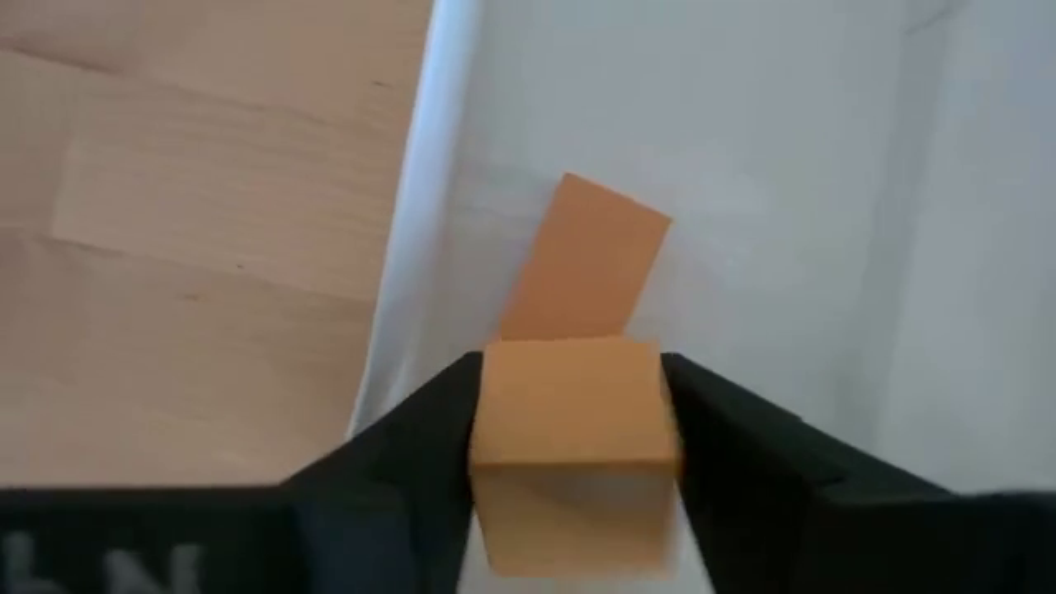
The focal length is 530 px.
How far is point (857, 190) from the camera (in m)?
0.16
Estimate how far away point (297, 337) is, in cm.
15.8
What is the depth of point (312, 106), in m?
0.16
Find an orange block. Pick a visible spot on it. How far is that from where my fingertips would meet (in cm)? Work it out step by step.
Where the fingertips would meet: pixel (576, 387), depth ≈ 10.9 cm
Orange block: pixel (576, 433), depth ≈ 7.7 cm
Ahead = object depth − fingertip depth = 7.7 − 10.9 = -3.2 cm
Right of the fingertips ≈ -0.3 cm
Down from the fingertips ≈ 0.1 cm
Distance = √(ahead² + right² + down²) = √((-3.2)² + (-0.3)² + 0.1²) = 3.2 cm
